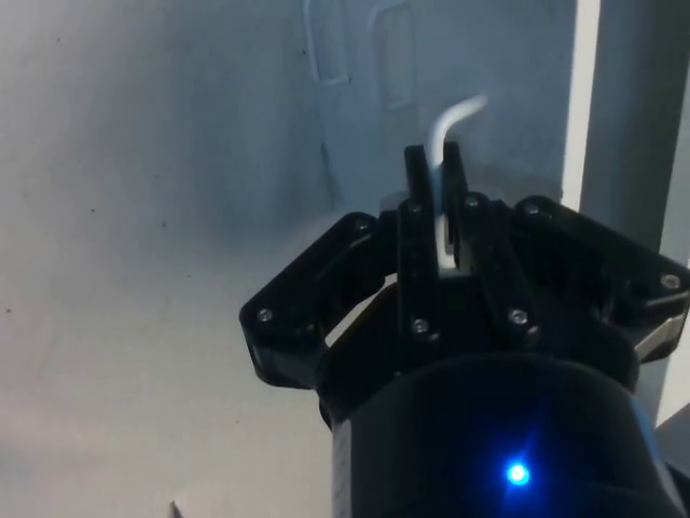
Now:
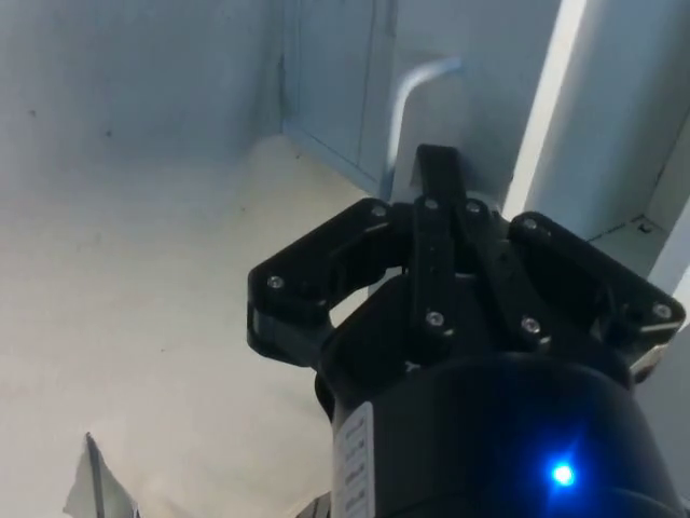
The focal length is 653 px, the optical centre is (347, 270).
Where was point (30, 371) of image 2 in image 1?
[112, 442]
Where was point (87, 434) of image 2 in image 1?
[172, 503]
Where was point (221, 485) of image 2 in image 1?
out of view
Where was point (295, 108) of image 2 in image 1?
[338, 187]
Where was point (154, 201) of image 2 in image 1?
[212, 281]
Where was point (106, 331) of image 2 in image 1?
[179, 404]
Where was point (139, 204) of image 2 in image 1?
[198, 284]
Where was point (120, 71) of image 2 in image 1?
[168, 169]
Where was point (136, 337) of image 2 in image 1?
[209, 409]
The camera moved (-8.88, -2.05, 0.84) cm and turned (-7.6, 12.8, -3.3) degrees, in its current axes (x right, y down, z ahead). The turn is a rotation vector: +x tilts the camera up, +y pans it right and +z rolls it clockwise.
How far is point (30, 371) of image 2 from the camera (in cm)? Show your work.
Same point in image 1: (112, 442)
Lens distortion: small
With the camera's turn undone = (112, 442) rotated by (7.6, -12.8, 3.3) degrees = (-70, 347)
Disparity in x = -70 - 30 = -100 px
Pixels from centre = -70 - 347 = -417 px
Depth = (focal length * move right - pixels from centre * move ahead) / disparity = (653 * (-8.88) - (-417) * 0.84) / (-100) = (-5798.64 - (-350.28)) / (-100) = -5448.36 / (-100) = 54.5 cm
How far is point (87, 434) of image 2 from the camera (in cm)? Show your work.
Same point in image 1: (172, 503)
Lens distortion: small
With the camera's turn undone = (172, 503) rotated by (7.6, -12.8, 3.3) degrees = (1, 410)
Disparity in x = 1 - 87 = -86 px
Pixels from centre = 1 - 347 = -346 px
Depth = (focal length * move right - pixels from centre * move ahead) / disparity = (653 * (-8.88) - (-346) * 0.84) / (-86) = (-5798.64 - (-290.64)) / (-86) = -5508 / (-86) = 64.0 cm
